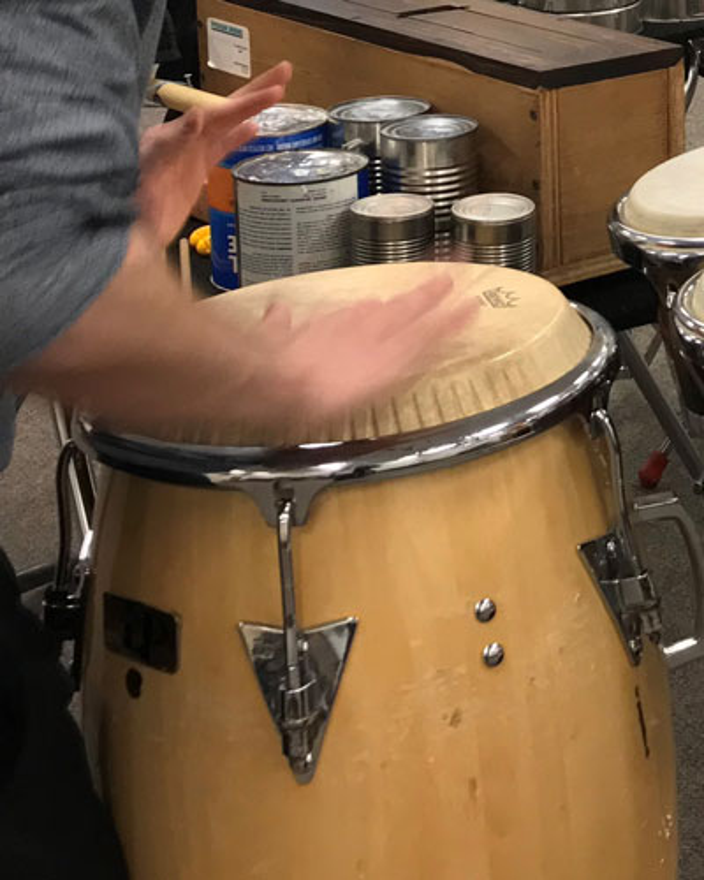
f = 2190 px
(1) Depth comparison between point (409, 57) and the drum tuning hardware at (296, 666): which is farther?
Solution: Point (409, 57)
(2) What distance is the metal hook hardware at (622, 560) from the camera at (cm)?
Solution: 131cm
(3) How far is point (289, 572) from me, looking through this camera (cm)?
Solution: 124cm
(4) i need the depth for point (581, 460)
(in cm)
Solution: 130cm
